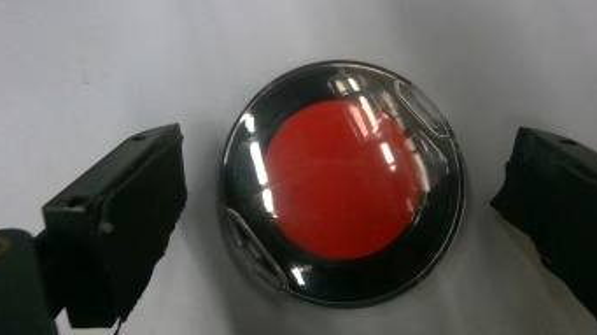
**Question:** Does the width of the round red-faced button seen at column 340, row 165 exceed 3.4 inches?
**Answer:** no

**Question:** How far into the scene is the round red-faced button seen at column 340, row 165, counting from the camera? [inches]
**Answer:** 3.8

